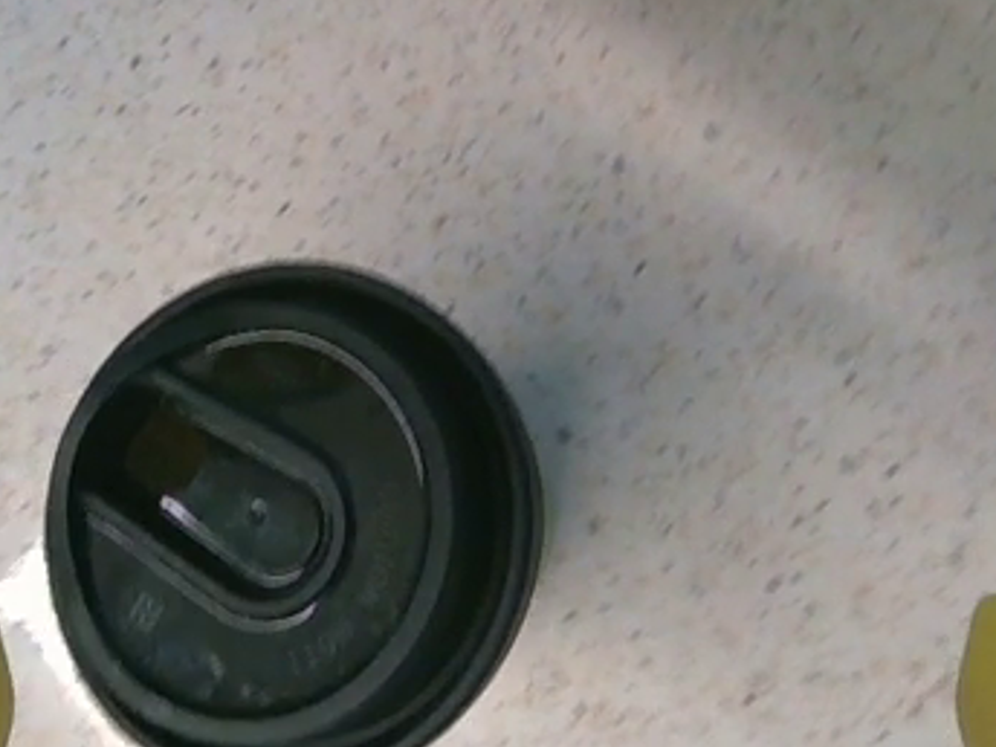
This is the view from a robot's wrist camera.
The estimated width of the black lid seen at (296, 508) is 8.3 cm.
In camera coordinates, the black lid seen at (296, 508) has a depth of 18.3 cm.
